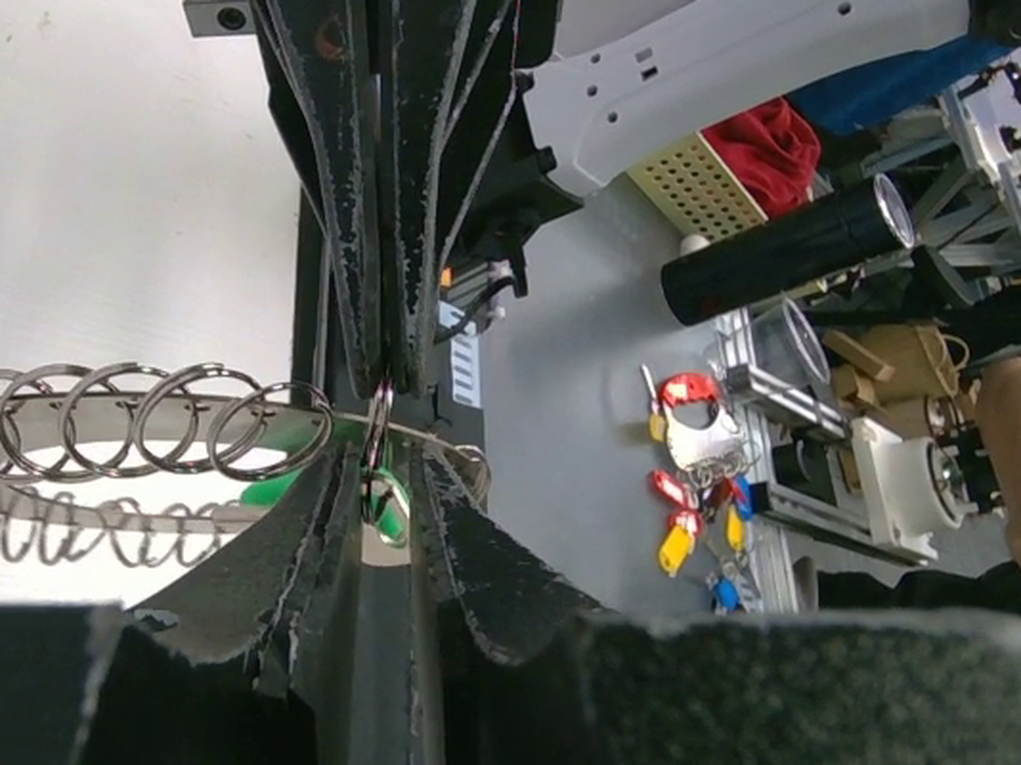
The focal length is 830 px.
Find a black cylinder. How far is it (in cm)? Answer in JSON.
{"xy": [840, 230], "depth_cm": 71.5}
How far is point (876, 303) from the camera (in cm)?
334.4
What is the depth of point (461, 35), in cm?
12.4
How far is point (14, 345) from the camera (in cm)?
37.1
